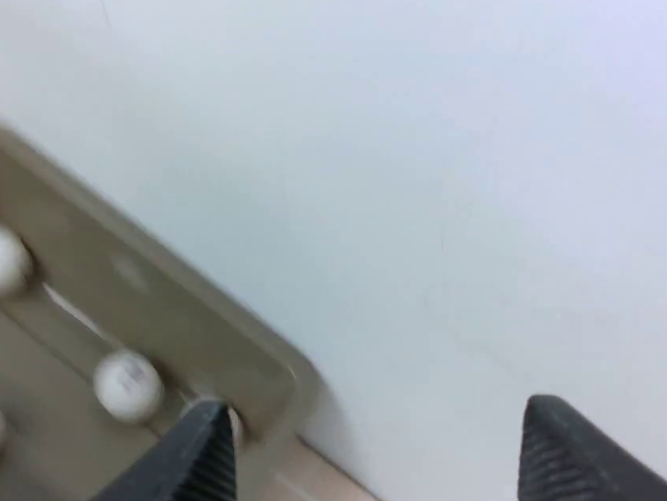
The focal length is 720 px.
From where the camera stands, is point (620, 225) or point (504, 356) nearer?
point (620, 225)

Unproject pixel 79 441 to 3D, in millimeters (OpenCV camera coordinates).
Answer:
(-166, 125, 477)

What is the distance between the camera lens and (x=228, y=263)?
0.456 m

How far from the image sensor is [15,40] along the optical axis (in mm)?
432

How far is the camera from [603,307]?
315mm

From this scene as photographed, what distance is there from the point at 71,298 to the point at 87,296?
1.3 cm

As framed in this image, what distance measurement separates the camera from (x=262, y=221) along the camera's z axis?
0.412 metres

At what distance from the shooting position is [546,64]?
262 millimetres

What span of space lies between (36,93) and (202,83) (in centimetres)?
14.4

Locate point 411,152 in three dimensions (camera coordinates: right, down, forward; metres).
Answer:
(0.035, -0.044, 0.322)

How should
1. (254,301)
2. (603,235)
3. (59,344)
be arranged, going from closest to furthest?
(603,235)
(254,301)
(59,344)

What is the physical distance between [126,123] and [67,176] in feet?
0.250

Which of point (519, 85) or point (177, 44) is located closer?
point (519, 85)

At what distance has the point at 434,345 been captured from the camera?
15.49 inches

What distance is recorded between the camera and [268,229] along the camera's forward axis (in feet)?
1.356

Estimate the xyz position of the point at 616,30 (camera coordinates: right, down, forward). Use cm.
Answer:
(9.5, -7.4, 24.0)

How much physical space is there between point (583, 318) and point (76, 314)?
360 millimetres

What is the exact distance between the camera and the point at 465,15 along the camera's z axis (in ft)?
0.878

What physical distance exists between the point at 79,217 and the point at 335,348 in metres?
0.192

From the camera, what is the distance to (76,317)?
52.5 centimetres

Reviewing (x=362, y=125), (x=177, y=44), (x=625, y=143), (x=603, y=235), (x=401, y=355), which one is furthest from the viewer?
(x=401, y=355)

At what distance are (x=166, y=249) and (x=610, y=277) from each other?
10.97 inches

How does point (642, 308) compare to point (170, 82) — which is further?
point (170, 82)
